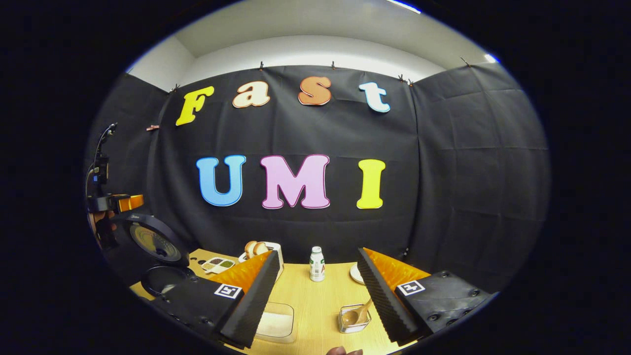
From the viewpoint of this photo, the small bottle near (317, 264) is 53.9 cm away.
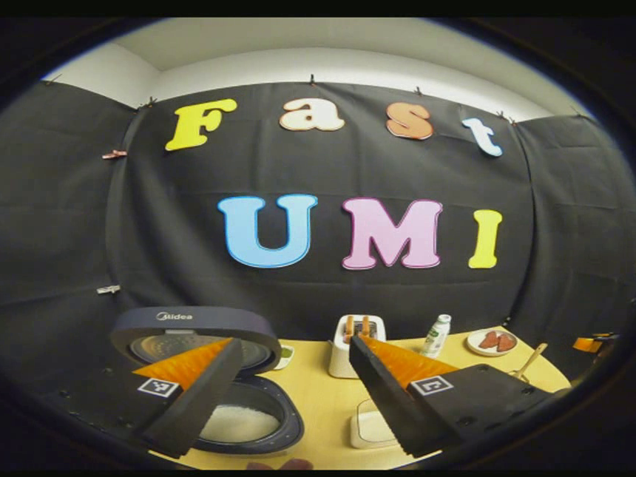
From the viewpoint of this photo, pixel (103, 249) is 68.2 cm away.
